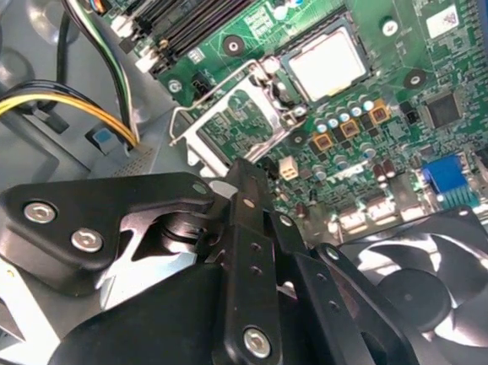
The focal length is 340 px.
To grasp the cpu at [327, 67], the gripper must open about 3 cm.
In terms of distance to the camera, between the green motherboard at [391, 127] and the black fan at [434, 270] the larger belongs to the green motherboard.
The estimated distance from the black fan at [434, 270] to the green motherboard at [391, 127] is 9 cm.
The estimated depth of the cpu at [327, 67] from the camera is 18 cm.
